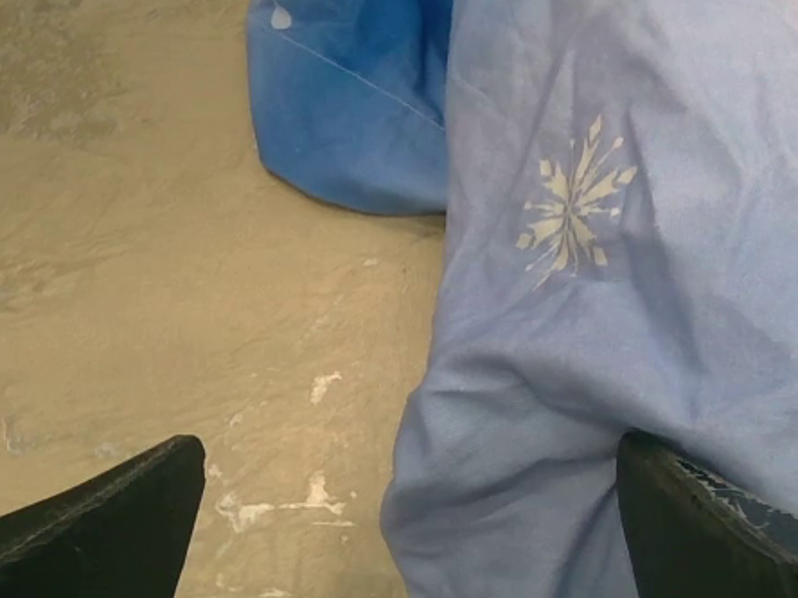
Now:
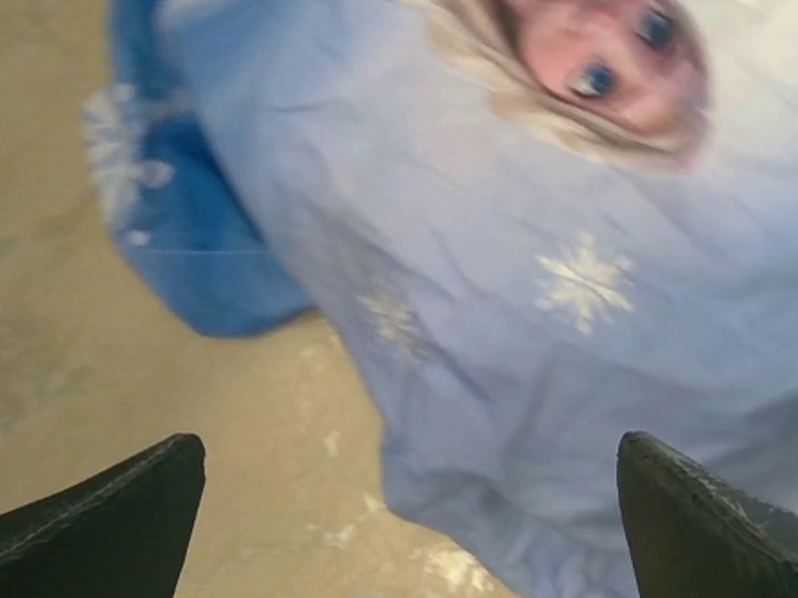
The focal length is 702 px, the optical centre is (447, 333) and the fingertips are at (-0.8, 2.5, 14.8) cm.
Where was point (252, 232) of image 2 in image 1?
[418, 84]
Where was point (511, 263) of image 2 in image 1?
out of view
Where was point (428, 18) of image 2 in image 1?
out of view
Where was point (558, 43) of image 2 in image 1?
out of view
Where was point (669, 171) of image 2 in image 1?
out of view
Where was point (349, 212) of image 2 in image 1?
[630, 1]
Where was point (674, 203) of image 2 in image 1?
out of view
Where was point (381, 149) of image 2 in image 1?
out of view
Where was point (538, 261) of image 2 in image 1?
out of view
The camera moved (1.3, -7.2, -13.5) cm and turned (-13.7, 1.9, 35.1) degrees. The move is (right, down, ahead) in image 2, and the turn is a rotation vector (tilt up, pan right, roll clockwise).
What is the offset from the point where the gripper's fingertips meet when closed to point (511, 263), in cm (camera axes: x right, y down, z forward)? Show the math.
In image 1: out of view, so can't triangulate
Estimated depth ≈ 25.3 cm
Right of the camera = (x − centre x) × depth ÷ focal length = (511 − 447) × 25.3 ÷ 702 = 2.3 cm
Down from the camera = (y − centre y) × depth ÷ focal length = (263 − 333) × 25.3 ÷ 702 = -2.5 cm
Offset = (right, down, depth) − fingertips = (2.3, -2.5, 25.3) − (-0.8, 2.5, 14.8) = (3.1, -5.0, 10.5) cm
Between the fingers? no
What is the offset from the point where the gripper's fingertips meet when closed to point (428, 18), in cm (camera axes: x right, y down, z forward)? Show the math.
In image 1: out of view, so can't triangulate
Estimated depth ≈ 26.4 cm
Right of the camera = (x − centre x) × depth ÷ focal length = (428 − 447) × 26.4 ÷ 702 = -0.7 cm
Down from the camera = (y − centre y) × depth ÷ focal length = (18 − 333) × 26.4 ÷ 702 = -11.8 cm
Offset = (right, down, depth) − fingertips = (-0.7, -11.8, 26.4) − (-0.8, 2.5, 14.8) = (0.1, -14.3, 11.6) cm
Between the fingers? no
